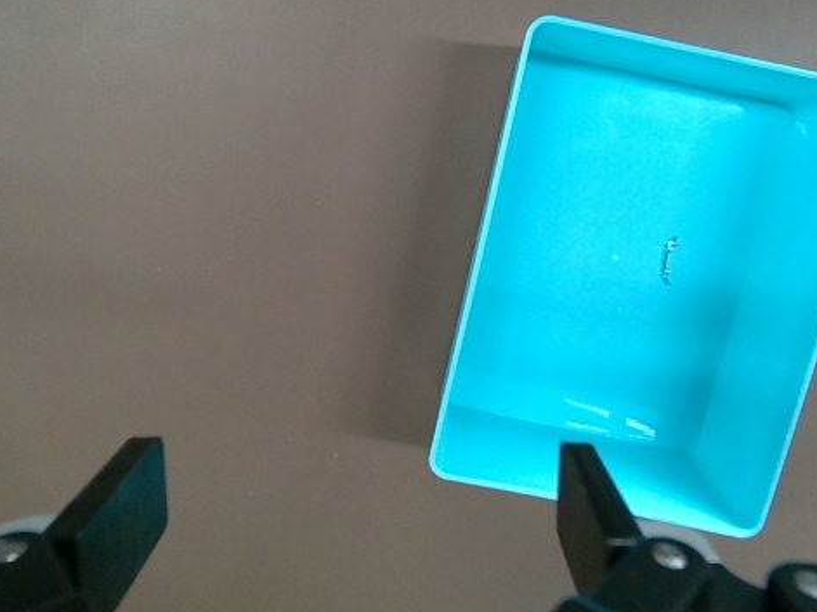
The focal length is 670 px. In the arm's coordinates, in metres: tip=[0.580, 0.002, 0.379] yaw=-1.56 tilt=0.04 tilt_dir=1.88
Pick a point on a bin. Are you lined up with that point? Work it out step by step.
Bin: at (660, 279)
Going straight down, the gripper lands at: (410, 226)
Gap right in the image ≈ 0.204 m
Gap up in the image ≈ -0.046 m
Image right, in the arm's axes = (cos(yaw), sin(yaw)) = (cos(-1.56), sin(-1.56)) = (0.011, -1.000)
Image up, in the arm's axes = (-sin(yaw), cos(yaw)) = (1.000, 0.011)
Move = gap right · image right + gap up · image up = 0.204 · (0.011, -1.000) + (-0.046) · (1.000, 0.011) = (-0.044, -0.205) m
Target = tip + move = (0.580, 0.002) + (-0.044, -0.205) = (0.536, -0.203) m
Length of the move = √((-0.044)² + (-0.205)²) = 0.210 m
Lined up (within 0.02 m)? 0.210 ≥ 0.02, so no
